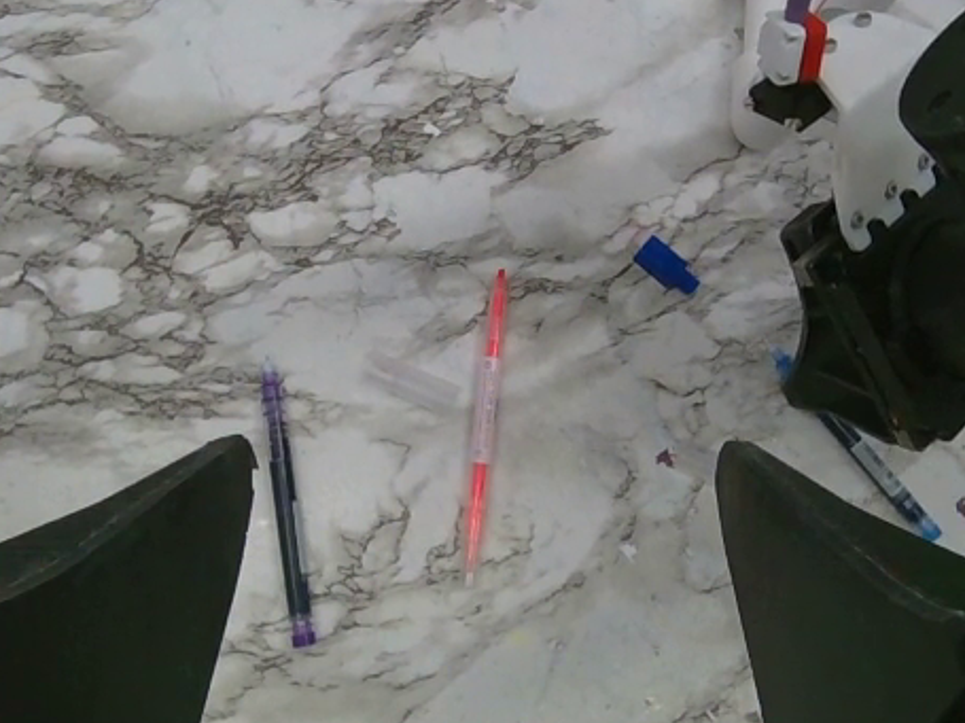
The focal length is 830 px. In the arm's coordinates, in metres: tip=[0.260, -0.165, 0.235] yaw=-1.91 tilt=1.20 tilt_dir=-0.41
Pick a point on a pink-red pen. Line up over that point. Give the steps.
Pink-red pen: pixel (488, 374)
Going straight down, the gripper lands at: (422, 557)
Offset right in the image ≈ 0.028 m
Offset up in the image ≈ 0.081 m
Image right, in the arm's axes = (cos(yaw), sin(yaw)) = (cos(-1.91), sin(-1.91)) = (-0.333, -0.943)
Image up, in the arm's axes = (-sin(yaw), cos(yaw)) = (0.943, -0.333)
Move = offset right · image right + offset up · image up = 0.028 · (-0.333, -0.943) + 0.081 · (0.943, -0.333) = (0.067, -0.053) m
Target = tip + move = (0.260, -0.165) + (0.067, -0.053) = (0.327, -0.218) m
Length of the move = √(0.067² + (-0.053)²) = 0.085 m
Lined up before the move (within 0.02 m)? 0.085 ≥ 0.02, so no
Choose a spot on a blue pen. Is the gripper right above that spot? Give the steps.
Blue pen: pixel (919, 512)
Going straight down, the gripper lands at: (422, 557)
Offset right in the image ≈ 0.237 m
Offset up in the image ≈ 0.023 m
Image right, in the arm's axes = (cos(yaw), sin(yaw)) = (cos(-1.91), sin(-1.91)) = (-0.333, -0.943)
Image up, in the arm's axes = (-sin(yaw), cos(yaw)) = (0.943, -0.333)
Move = offset right · image right + offset up · image up = 0.237 · (-0.333, -0.943) + 0.023 · (0.943, -0.333) = (-0.057, -0.231) m
Target = tip + move = (0.260, -0.165) + (-0.057, -0.231) = (0.203, -0.396) m
Length of the move = √((-0.057)² + (-0.231)²) = 0.238 m
Lined up (within 0.02 m)? 0.238 ≥ 0.02, so no
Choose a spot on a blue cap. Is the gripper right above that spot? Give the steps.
Blue cap: pixel (654, 257)
Going straight down, the gripper lands at: (422, 557)
Offset right in the image ≈ 0.106 m
Offset up in the image ≈ 0.141 m
Image right, in the arm's axes = (cos(yaw), sin(yaw)) = (cos(-1.91), sin(-1.91)) = (-0.333, -0.943)
Image up, in the arm's axes = (-sin(yaw), cos(yaw)) = (0.943, -0.333)
Move = offset right · image right + offset up · image up = 0.106 · (-0.333, -0.943) + 0.141 · (0.943, -0.333) = (0.098, -0.147) m
Target = tip + move = (0.260, -0.165) + (0.098, -0.147) = (0.358, -0.312) m
Length of the move = √(0.098² + (-0.147)²) = 0.177 m
Lined up (within 0.02 m)? 0.177 ≥ 0.02, so no
